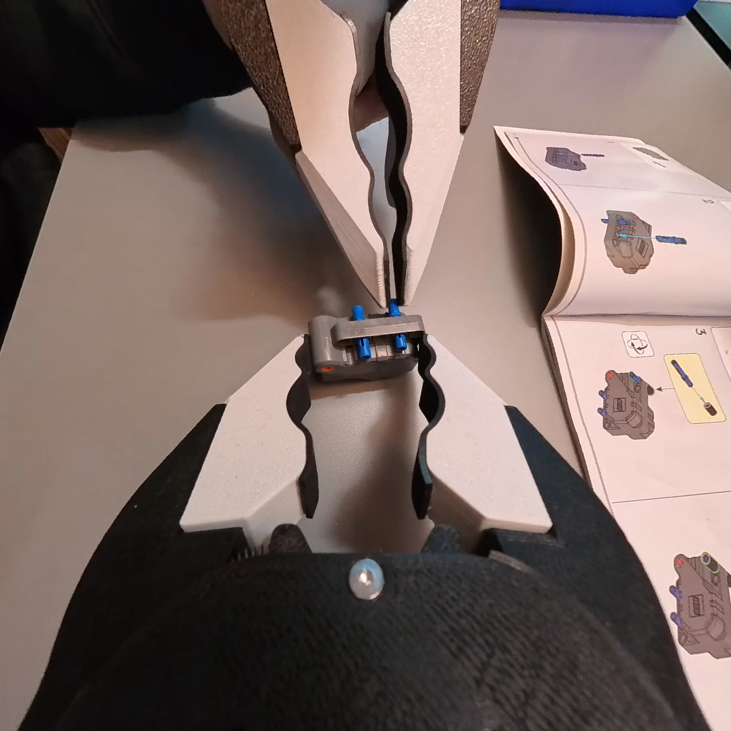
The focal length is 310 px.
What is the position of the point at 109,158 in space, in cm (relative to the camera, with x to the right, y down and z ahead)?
(-16.8, -13.6, 20.2)

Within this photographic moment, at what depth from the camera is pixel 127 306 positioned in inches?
6.55

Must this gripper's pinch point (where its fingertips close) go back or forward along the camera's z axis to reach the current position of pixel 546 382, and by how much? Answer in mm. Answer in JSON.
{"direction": "forward", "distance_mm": 19}

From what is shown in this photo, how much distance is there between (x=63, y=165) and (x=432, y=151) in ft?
0.79

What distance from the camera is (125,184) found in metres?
0.20

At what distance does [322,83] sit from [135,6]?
15.5 cm

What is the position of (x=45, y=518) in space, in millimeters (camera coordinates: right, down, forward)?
(-134, 64, 129)

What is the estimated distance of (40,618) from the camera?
11.7 centimetres

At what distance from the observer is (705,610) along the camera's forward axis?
0.444ft

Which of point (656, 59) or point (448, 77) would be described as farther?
point (656, 59)

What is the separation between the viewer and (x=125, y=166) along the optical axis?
0.20m

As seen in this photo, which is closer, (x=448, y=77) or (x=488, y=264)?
(x=448, y=77)

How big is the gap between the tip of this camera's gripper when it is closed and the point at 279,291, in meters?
0.06

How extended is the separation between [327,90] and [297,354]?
89 mm

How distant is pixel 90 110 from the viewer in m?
0.20

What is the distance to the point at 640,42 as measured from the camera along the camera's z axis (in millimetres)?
314

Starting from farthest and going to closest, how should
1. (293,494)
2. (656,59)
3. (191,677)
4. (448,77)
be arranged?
(656,59) > (448,77) > (293,494) > (191,677)

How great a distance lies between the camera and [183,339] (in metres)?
0.16

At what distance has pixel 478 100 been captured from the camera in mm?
257

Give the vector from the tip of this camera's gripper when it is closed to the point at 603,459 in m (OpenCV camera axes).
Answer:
(0.121, 0.062, 0.003)

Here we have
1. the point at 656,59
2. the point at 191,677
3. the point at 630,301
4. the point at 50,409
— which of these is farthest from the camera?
the point at 656,59

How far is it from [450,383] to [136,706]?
0.09 metres

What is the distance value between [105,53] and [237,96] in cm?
8.3

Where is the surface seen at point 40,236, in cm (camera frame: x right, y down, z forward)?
(-18.8, -7.5, 17.7)

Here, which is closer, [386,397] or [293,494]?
[293,494]

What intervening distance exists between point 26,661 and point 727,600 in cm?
28.7

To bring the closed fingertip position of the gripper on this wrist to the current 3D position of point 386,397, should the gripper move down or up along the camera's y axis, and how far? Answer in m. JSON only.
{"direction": "down", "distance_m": 0.031}
